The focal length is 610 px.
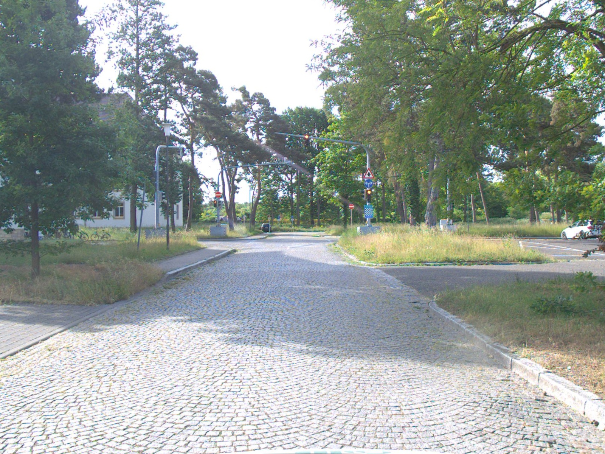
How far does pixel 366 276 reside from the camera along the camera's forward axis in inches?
693

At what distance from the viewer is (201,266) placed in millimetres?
22700

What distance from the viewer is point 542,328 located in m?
7.58

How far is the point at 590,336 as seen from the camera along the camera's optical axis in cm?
714

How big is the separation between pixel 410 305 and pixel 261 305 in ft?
9.51

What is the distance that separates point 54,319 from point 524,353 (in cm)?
786

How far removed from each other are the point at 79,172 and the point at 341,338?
859 cm

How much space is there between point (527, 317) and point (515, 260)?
581 inches

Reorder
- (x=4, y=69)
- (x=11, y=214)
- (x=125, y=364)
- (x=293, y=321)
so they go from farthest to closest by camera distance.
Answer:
(x=11, y=214)
(x=4, y=69)
(x=293, y=321)
(x=125, y=364)

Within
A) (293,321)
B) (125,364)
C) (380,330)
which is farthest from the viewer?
(293,321)

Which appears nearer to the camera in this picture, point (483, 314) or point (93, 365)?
point (93, 365)

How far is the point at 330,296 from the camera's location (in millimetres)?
12746

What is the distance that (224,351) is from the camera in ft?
24.2

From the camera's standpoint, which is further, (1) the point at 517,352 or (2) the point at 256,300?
(2) the point at 256,300

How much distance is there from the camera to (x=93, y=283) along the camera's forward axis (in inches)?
531

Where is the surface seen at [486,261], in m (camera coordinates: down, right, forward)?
(1.19, 6.71, 22.24)

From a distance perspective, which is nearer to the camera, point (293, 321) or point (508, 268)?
point (293, 321)

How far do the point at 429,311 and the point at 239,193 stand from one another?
2735 inches

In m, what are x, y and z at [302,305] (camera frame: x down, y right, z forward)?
(1.39, 0.01, 11.33)

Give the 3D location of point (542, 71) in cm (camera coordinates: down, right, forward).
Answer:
(-214, 347, 876)

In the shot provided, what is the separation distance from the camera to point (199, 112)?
194 ft

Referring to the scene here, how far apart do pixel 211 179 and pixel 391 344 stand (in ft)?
183

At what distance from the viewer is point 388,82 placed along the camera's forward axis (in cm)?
1247
